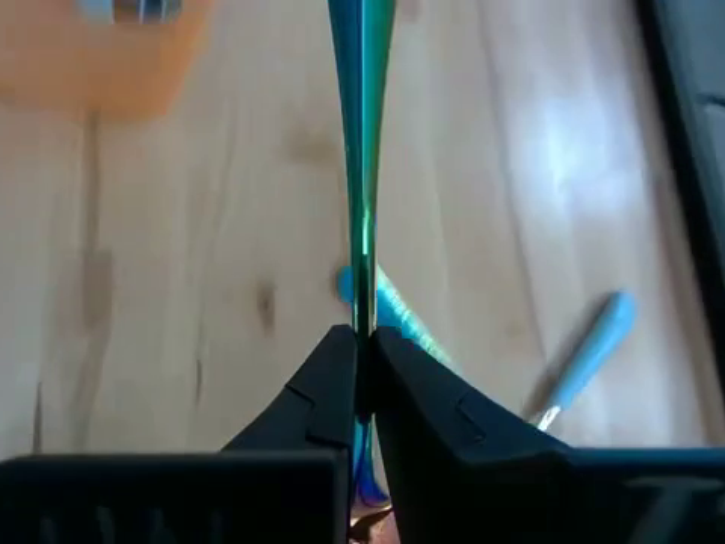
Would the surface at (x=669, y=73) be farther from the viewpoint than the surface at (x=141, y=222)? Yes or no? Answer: yes
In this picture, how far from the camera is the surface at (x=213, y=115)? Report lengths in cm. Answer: approx. 22.0 cm
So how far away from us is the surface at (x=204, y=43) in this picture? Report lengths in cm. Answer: approx. 22.6 cm
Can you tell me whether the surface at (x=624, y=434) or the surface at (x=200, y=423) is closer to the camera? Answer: the surface at (x=200, y=423)
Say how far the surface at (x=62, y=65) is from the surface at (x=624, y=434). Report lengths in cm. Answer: approx. 32.5 cm
